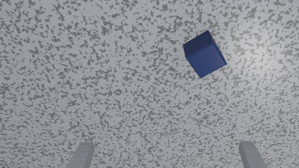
viewer distance to the block seen at column 204, row 54: 18.2 centimeters
camera-to-point column 277, row 83 distance: 23.0 centimeters
camera depth of point column 51, row 107: 25.8 centimeters
